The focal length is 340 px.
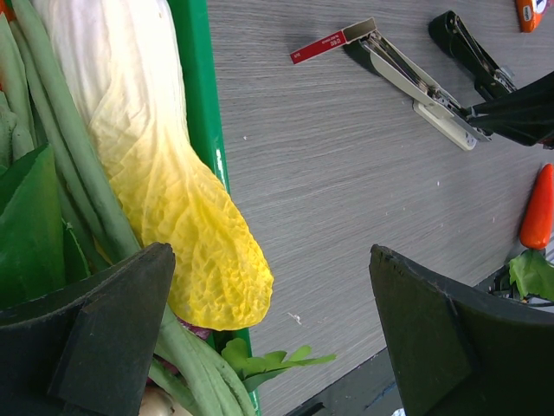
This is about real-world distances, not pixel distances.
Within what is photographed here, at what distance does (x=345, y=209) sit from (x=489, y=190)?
0.331m

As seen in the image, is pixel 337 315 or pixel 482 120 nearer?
pixel 337 315

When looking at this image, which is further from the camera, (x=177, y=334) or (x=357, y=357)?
(x=357, y=357)

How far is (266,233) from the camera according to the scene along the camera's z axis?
32.0 centimetres

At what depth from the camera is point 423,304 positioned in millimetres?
96

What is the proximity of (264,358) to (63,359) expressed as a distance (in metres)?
0.141

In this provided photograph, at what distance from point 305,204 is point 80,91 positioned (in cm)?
22.4

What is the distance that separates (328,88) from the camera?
345mm

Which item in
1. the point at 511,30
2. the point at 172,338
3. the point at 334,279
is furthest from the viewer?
the point at 511,30

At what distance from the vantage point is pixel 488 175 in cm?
55.0

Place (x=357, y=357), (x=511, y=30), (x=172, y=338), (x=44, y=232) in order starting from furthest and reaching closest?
(x=511, y=30), (x=357, y=357), (x=172, y=338), (x=44, y=232)

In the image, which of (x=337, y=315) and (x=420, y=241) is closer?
(x=337, y=315)

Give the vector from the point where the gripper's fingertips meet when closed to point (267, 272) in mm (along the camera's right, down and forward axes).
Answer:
(-3, 20, 56)

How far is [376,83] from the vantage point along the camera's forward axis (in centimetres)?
38.4

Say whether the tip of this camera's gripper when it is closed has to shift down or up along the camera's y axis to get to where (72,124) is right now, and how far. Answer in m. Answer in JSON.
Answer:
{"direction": "up", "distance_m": 0.057}

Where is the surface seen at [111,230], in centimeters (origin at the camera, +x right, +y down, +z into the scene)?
(-7.7, 1.0, 15.7)

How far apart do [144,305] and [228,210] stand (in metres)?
0.095

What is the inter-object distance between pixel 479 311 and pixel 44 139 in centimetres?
18.9

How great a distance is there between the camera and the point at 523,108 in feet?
1.271

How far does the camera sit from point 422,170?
448 millimetres

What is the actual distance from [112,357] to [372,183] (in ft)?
1.139

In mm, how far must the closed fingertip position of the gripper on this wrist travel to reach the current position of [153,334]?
56

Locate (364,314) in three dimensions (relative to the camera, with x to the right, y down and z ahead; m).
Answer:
(0.105, 0.126, 0.409)

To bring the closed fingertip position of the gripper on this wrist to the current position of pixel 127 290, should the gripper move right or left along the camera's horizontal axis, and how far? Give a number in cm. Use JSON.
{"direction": "left", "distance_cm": 4.2}

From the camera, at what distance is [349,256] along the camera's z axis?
38.5 centimetres

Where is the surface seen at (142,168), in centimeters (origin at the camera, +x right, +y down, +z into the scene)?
(-6.7, -2.0, 16.8)

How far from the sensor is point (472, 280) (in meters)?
0.547
